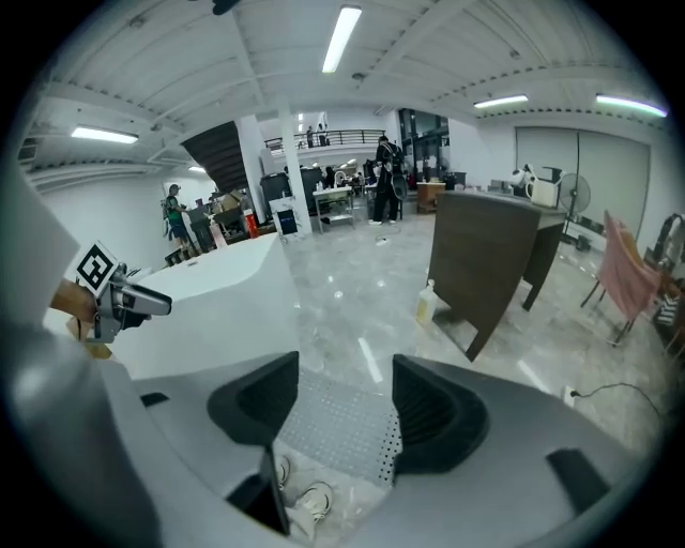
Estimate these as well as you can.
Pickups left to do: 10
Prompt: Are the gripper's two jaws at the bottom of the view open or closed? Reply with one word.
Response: Open

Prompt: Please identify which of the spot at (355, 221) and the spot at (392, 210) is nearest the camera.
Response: The spot at (392, 210).

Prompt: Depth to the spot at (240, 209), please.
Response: 2.48 m.

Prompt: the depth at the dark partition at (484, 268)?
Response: 0.52 m.

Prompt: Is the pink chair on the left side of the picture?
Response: No, it's on the right.

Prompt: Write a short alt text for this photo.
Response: Fisheye view past a gripper's jaws into a bright white room with a shiny floor, furniture and a few people.

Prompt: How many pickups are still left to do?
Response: There are 10 pickups left to do.

